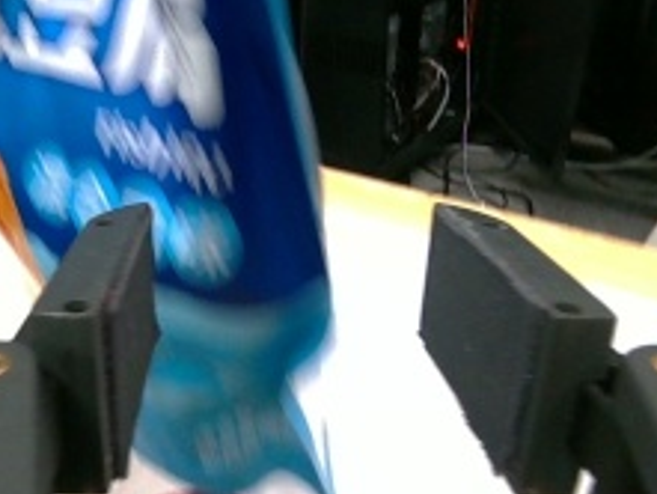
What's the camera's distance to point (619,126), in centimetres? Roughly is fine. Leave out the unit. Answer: 191
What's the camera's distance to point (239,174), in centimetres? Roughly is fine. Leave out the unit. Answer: 13
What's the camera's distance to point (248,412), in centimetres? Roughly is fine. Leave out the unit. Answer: 16
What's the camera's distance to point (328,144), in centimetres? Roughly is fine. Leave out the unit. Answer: 174
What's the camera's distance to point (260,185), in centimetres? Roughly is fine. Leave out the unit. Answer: 13
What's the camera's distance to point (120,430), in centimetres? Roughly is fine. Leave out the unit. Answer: 7
